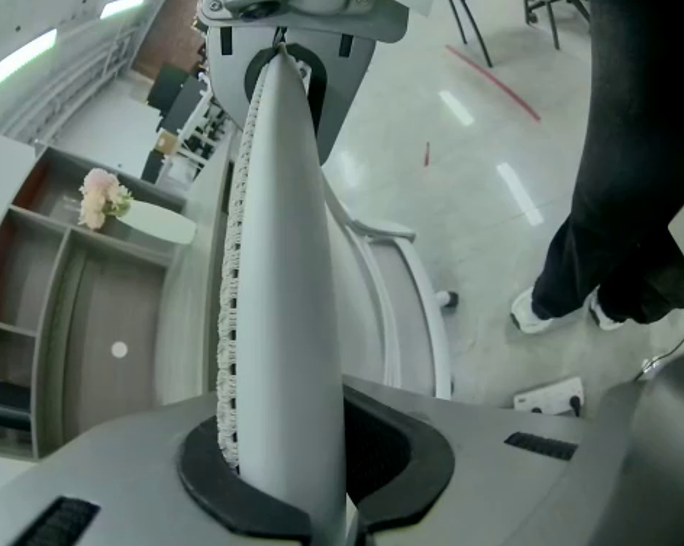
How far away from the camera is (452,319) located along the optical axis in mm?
750

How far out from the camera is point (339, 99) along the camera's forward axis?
0.123 m

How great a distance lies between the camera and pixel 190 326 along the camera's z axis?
14.34 inches

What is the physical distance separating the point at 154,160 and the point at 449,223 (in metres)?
3.229

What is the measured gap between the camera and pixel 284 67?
0.103 m

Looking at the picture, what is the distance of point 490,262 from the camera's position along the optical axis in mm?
715

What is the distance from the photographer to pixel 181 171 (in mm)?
2869

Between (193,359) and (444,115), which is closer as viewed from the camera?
(193,359)

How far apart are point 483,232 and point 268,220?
0.877 metres

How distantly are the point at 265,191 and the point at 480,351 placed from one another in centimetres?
82.9

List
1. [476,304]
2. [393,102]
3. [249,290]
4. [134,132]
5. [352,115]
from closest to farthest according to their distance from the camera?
[249,290], [476,304], [393,102], [352,115], [134,132]

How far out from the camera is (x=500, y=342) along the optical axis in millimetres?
643

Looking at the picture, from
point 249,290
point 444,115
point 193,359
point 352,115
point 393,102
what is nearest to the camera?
point 249,290

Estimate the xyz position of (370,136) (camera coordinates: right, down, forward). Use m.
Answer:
(0.183, -0.778, 1.151)

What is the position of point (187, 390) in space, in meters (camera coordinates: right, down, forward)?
(-0.281, 0.226, 0.318)

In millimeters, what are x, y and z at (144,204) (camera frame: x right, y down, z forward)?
(-454, -163, 371)

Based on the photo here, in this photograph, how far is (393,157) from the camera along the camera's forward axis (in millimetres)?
1036

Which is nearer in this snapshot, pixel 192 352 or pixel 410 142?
pixel 192 352

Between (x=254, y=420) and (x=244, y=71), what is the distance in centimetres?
18.1

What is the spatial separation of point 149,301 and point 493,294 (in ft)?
3.788

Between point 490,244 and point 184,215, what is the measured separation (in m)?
1.066

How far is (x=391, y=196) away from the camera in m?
0.996

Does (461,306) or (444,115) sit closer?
(461,306)
